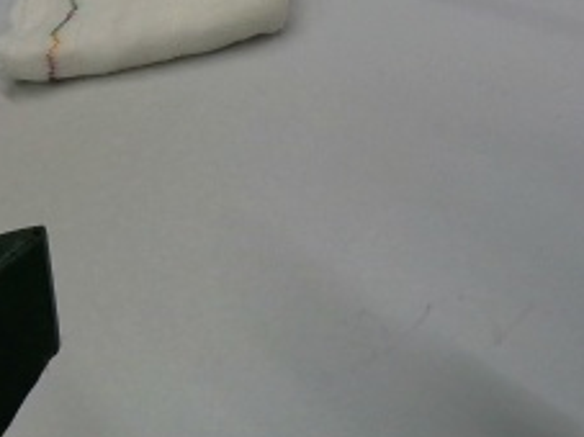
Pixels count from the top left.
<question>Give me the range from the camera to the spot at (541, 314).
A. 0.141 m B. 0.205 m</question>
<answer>A</answer>
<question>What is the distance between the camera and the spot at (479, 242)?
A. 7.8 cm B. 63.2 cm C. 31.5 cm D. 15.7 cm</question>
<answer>D</answer>
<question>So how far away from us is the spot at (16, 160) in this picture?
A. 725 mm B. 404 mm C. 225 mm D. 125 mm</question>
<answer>C</answer>
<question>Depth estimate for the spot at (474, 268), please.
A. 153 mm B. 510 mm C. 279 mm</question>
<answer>A</answer>
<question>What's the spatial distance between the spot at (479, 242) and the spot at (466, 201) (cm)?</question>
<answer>1.5 cm</answer>
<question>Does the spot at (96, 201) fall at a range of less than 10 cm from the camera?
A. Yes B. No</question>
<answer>B</answer>
